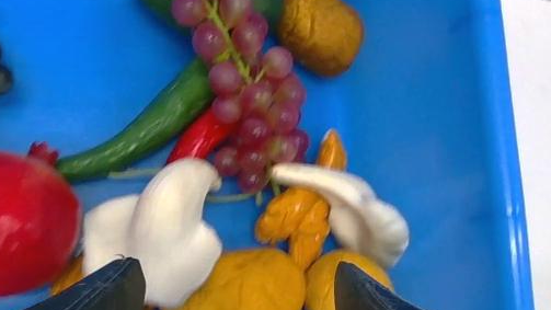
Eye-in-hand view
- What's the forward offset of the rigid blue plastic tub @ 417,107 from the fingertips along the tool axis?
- 15.8 centimetres
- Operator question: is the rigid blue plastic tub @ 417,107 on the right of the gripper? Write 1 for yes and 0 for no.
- 1
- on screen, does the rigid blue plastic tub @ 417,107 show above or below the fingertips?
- above
